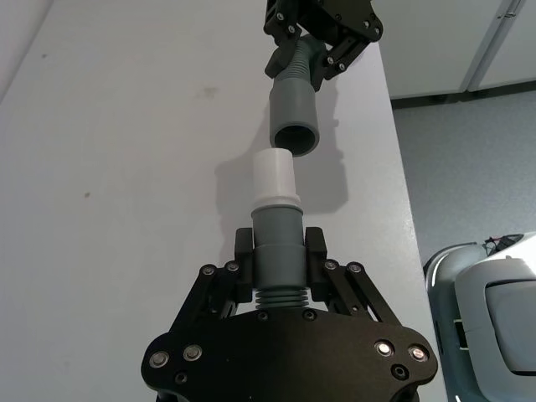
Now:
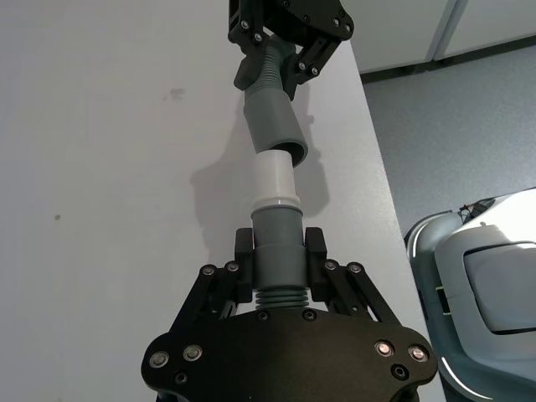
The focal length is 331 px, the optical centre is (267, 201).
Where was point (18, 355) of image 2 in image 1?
[35, 314]
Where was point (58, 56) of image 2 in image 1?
[106, 51]
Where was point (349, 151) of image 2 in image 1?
[371, 156]
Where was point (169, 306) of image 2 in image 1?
[181, 286]
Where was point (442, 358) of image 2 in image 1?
[456, 396]
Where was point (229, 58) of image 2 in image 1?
[263, 62]
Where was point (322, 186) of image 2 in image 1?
[341, 187]
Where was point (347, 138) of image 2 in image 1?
[371, 145]
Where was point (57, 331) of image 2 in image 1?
[73, 296]
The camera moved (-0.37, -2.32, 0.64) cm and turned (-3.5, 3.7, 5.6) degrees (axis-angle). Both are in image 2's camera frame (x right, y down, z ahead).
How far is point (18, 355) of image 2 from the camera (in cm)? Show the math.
Same point in image 1: (35, 314)
Lens distortion: small
Corrected for the turn = (35, 314) rotated by (3.5, -3.7, -5.6) degrees = (19, 320)
Disparity in y = 320 − 355 = -35 px
Pixels from centre = 320 − 201 = 119 px
Depth = (focal length × move down − pixels from centre × move ahead) / disparity = (331 × (-2.32) − 119 × 0.64) / (-35) = (-767.92 − 76.16) / (-35) = -844.08 / (-35) = 24.1 cm
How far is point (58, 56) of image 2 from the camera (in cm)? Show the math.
Same point in image 1: (106, 51)
Lens distortion: small
Corrected for the turn = (106, 51) rotated by (3.5, -3.7, -5.6) degrees = (57, 39)
Disparity in y = 39 − 56 = -17 px
Pixels from centre = 39 − 201 = -162 px
Depth = (focal length × move down − pixels from centre × move ahead) / disparity = (331 × (-2.32) − (-162) × 0.64) / (-17) = (-767.92 − (-103.68)) / (-17) = -664.24 / (-17) = 39.1 cm
